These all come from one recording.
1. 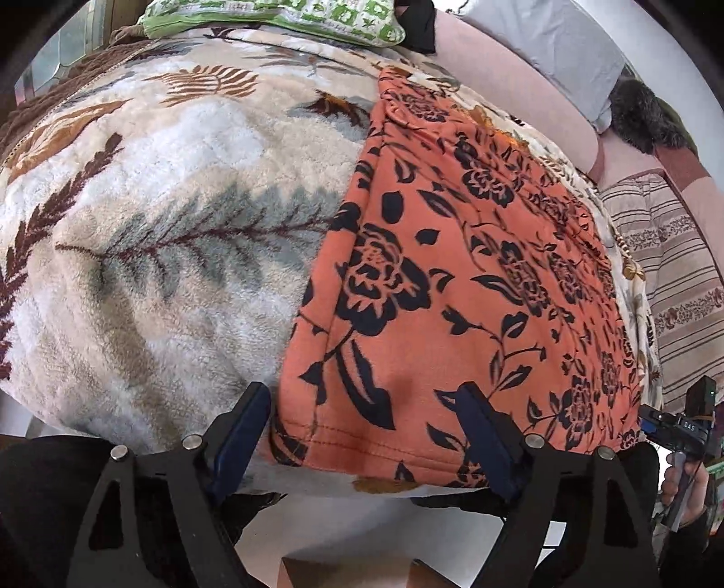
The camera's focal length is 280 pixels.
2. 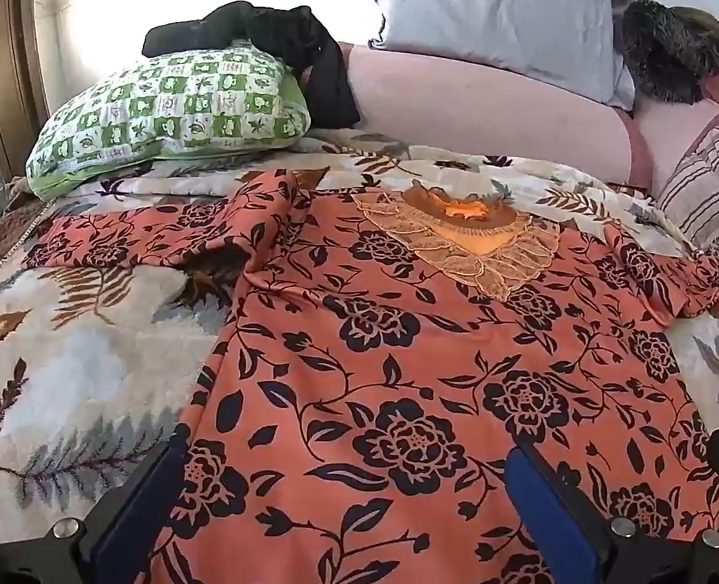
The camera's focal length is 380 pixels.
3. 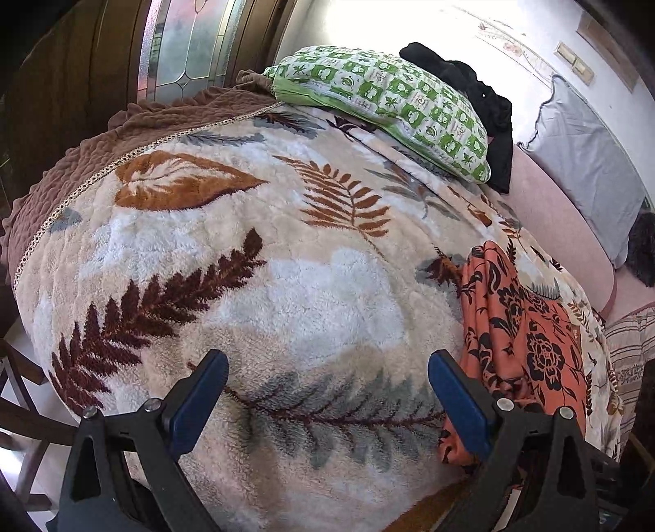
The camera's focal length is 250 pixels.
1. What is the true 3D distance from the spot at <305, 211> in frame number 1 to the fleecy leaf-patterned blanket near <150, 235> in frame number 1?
9.2 cm.
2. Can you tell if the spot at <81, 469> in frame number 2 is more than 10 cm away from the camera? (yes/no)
Yes.
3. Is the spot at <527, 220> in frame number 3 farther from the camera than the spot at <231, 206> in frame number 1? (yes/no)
Yes.
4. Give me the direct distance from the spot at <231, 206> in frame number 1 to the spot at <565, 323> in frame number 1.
28.9 cm.
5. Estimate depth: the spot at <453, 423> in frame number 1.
14.3 cm.
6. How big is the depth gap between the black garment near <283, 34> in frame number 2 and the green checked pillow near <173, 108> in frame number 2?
11.1 cm.
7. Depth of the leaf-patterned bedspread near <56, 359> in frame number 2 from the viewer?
25.5 cm.
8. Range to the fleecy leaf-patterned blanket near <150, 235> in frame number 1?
11.2 cm.
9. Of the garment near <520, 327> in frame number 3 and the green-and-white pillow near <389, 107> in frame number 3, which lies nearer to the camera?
The garment.
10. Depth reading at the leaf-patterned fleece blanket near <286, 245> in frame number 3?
20.1 cm.
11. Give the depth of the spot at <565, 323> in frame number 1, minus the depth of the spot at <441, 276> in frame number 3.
-4.9 cm.
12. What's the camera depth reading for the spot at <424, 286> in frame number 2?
38.0 cm.
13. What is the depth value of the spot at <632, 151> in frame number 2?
65.3 cm.
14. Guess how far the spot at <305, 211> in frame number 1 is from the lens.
15.4 cm.
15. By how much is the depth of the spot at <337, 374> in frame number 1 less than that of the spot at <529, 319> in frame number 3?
8.1 cm.
